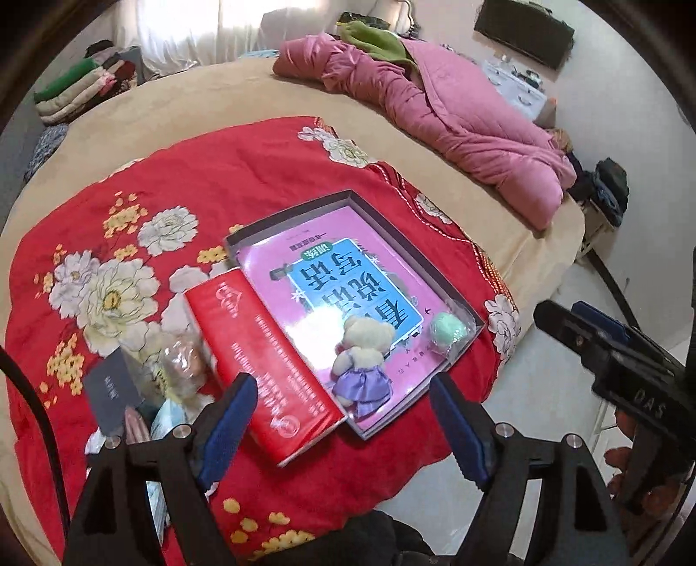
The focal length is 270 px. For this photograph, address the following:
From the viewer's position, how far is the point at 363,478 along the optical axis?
9.83 inches

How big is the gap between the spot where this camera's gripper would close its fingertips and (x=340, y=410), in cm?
9.5

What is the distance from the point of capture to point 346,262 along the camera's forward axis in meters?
0.378

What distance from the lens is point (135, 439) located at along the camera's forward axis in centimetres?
15.9

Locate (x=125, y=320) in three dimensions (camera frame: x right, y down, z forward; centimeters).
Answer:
(-29.7, 2.2, 27.0)

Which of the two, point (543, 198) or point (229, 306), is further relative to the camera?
point (543, 198)

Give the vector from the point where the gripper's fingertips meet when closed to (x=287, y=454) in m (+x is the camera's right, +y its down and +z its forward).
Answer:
(-0.044, 0.079, 0.046)

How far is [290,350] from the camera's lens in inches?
8.80

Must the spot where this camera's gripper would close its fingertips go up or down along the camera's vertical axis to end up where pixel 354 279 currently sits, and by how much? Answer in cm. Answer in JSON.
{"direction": "up", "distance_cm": 6.9}

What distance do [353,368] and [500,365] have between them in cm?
27.0

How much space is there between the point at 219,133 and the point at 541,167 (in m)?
0.800

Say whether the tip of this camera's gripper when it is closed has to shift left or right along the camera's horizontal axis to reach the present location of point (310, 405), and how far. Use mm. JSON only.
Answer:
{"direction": "left", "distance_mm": 28}

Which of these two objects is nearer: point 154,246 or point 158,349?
point 158,349

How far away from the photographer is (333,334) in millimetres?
321

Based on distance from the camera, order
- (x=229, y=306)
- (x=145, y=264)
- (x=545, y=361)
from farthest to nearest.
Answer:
1. (x=545, y=361)
2. (x=145, y=264)
3. (x=229, y=306)

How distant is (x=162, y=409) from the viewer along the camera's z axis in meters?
0.208

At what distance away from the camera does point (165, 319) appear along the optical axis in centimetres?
28.4

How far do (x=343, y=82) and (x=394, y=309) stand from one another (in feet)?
2.947

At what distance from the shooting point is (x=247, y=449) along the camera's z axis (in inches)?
9.41

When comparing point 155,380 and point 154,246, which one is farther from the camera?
point 154,246

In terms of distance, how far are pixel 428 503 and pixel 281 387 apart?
0.813 m

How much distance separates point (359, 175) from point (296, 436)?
1.480 feet

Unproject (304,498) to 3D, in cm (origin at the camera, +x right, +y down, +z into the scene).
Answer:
(-4.2, 20.1, 22.2)

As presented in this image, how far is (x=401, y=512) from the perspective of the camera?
64.4cm

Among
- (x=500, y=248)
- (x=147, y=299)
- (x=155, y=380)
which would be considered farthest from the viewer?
(x=500, y=248)

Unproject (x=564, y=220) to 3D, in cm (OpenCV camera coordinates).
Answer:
(76.1, -29.0, 66.1)

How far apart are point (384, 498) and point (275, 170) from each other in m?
0.556
